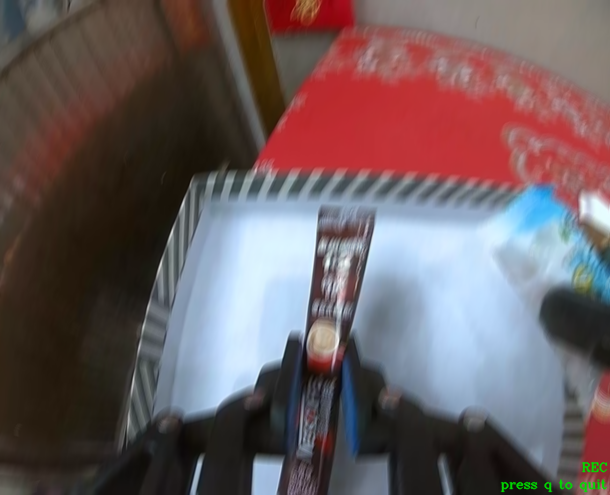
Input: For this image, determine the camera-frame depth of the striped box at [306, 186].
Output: 15.6 cm.
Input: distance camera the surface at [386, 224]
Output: 16.6 cm.
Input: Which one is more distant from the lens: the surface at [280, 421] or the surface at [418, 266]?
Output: The surface at [418, 266].
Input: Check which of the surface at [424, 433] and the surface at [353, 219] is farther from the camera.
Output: The surface at [353, 219].
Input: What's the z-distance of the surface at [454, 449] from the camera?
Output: 5.4 cm.
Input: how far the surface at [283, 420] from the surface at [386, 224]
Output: 12.9 cm.
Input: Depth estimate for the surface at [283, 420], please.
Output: 6.8 cm.
